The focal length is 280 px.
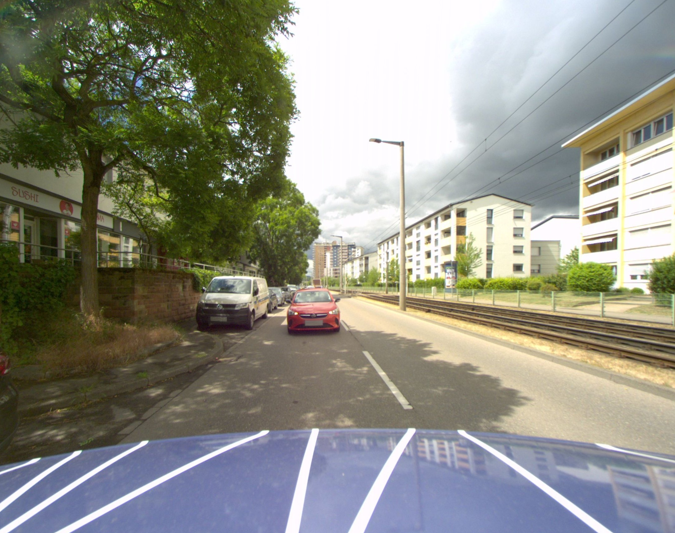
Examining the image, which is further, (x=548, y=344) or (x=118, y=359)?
(x=548, y=344)

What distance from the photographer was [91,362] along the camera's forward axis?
430 centimetres

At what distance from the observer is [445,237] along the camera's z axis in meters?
48.6

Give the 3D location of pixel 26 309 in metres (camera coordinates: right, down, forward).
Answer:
(-6.14, 0.83, 5.06)

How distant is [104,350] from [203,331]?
4496 millimetres

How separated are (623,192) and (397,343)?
93.3 feet

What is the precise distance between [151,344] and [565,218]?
189ft

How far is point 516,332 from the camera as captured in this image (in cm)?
990

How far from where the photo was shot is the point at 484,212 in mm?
45179

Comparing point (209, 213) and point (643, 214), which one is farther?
point (643, 214)

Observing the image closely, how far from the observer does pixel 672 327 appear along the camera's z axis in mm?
10915

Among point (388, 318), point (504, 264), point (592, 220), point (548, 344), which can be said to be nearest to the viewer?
point (548, 344)

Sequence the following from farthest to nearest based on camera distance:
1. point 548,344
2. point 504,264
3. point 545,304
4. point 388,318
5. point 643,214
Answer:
point 504,264, point 643,214, point 545,304, point 388,318, point 548,344

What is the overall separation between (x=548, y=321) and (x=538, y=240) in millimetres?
41723

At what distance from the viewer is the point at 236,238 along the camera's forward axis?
7.55m

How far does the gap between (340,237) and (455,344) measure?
4117 cm

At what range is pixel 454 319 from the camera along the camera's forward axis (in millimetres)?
14010

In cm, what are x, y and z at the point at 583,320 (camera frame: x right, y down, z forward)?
(1094, 250, 1357)

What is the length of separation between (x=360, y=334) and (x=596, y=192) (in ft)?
103

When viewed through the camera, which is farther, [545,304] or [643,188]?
[643,188]

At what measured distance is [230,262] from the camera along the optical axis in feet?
29.3

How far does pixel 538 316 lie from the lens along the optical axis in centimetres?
1508

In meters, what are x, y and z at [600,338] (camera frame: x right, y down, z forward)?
(7.69, 2.17, 8.94)
